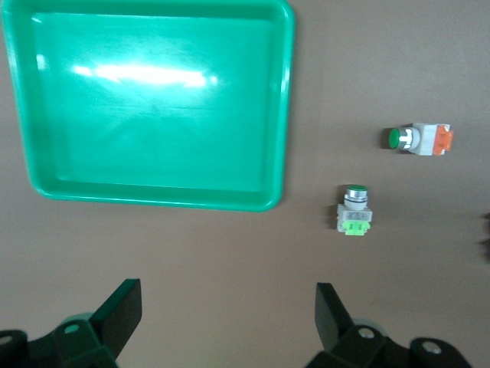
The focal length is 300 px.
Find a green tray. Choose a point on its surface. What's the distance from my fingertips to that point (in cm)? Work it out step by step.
Where the fingertips would meet: at (228, 299), depth ≈ 16.4 cm
Green tray: at (151, 101), depth ≈ 38.0 cm
Ahead = object depth - fingertip depth = 38.0 - 16.4 = 21.6 cm
Right of the fingertips ≈ -11.2 cm
Down from the fingertips ≈ -17.2 cm
Total distance = √(ahead² + right² + down²) = √(21.6² + (-11.2)² + (-17.2)²) = 29.8 cm
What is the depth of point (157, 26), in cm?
35.5
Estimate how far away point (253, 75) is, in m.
0.366
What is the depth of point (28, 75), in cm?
36.7
